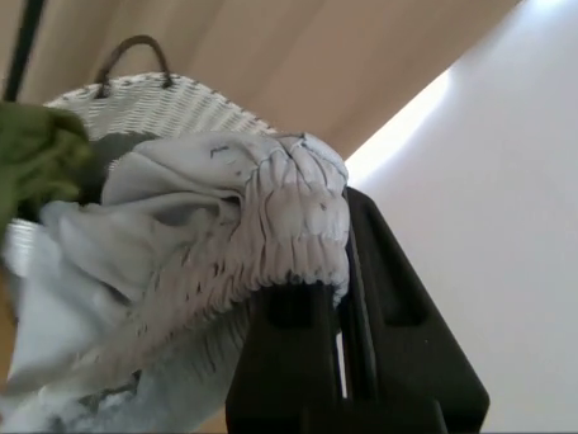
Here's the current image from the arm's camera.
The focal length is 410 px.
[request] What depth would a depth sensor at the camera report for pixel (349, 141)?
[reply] 113.4 centimeters.
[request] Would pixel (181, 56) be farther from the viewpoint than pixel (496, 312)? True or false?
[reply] True.
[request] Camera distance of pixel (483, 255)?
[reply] 79.9 centimeters.
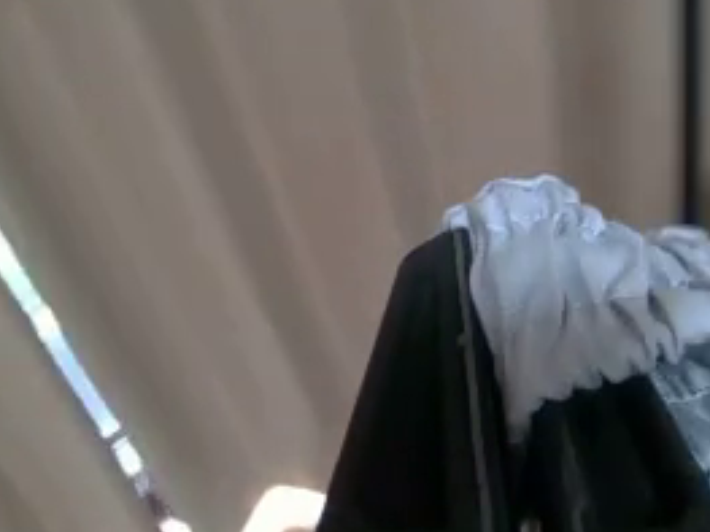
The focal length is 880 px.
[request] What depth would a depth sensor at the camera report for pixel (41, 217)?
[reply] 84.1 centimeters.
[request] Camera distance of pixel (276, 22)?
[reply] 83.4 centimeters.
